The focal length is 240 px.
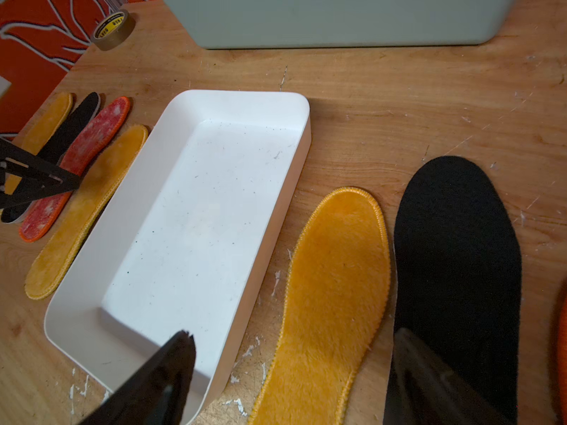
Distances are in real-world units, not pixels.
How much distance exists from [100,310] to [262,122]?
25.7cm

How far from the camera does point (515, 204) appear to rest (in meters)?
0.175

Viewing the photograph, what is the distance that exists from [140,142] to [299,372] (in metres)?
0.339

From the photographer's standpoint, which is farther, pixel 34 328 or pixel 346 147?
pixel 34 328

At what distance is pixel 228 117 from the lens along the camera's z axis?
0.299 meters

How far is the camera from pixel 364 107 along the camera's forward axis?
9.96 inches

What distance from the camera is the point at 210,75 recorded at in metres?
0.366

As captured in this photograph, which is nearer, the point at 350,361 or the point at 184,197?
the point at 350,361

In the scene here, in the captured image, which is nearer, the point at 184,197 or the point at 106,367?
the point at 106,367

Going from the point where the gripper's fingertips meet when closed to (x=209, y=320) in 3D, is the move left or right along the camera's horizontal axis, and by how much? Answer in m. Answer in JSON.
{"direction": "left", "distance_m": 0.069}

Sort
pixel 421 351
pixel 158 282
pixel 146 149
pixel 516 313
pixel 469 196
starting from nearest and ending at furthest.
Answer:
pixel 421 351 < pixel 516 313 < pixel 469 196 < pixel 158 282 < pixel 146 149

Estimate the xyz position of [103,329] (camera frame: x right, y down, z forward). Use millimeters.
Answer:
(-177, 107, 244)

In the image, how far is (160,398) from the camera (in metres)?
0.078

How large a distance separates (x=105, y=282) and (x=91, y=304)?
0.022 m

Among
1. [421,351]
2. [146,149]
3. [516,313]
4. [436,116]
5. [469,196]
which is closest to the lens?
[421,351]

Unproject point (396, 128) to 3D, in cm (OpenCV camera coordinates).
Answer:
(11.3, -7.8, 23.1)

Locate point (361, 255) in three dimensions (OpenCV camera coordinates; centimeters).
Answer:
(6.5, 3.3, 19.6)

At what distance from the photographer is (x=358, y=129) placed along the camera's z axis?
244 millimetres

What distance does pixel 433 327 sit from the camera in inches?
6.32

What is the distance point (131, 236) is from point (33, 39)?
0.590 m

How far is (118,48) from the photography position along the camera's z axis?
508 millimetres

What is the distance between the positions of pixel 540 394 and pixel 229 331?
0.193 m

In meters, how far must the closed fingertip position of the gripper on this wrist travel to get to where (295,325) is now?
0.102

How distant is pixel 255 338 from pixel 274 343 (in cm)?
1.6

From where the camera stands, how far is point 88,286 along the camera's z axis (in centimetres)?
25.1

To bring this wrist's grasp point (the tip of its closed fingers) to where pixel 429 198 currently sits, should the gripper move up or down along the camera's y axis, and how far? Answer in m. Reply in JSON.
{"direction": "up", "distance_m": 0.060}

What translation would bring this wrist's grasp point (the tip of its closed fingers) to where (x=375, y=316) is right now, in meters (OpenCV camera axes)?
(0.065, 0.024, 0.081)
